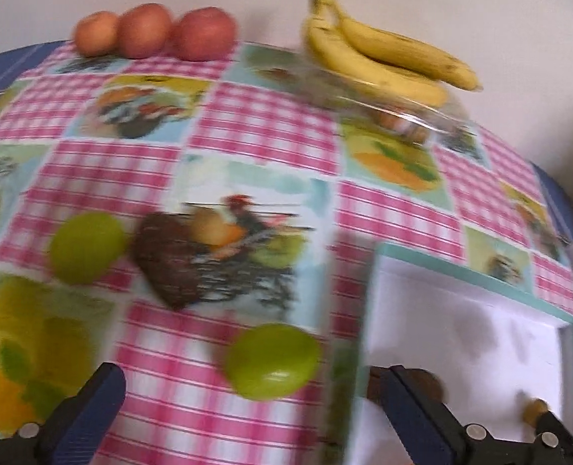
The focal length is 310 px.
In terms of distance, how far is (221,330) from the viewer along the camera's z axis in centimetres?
16.7

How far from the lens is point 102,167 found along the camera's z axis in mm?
208

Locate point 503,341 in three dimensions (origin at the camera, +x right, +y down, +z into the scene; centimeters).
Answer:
(19.5, 8.5, 20.7)

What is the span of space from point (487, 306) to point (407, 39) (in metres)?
0.27

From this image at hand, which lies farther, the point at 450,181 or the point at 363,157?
the point at 450,181

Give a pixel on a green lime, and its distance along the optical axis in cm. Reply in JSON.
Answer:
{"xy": [272, 361], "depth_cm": 13.2}

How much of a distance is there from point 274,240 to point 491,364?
0.668 ft

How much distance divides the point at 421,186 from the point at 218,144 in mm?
185

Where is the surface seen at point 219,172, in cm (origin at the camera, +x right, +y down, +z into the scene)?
(-4.9, -4.6, 22.4)

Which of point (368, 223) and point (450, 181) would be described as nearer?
point (368, 223)

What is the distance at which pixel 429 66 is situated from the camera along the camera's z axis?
0.900 feet

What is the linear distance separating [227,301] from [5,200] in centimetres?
20.8

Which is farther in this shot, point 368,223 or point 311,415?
point 368,223

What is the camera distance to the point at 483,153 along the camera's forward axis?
368 mm

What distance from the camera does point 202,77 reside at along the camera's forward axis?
0.993 ft

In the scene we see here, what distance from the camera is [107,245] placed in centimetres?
14.9

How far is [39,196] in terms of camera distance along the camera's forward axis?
0.18 meters

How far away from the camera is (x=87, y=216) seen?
0.15m
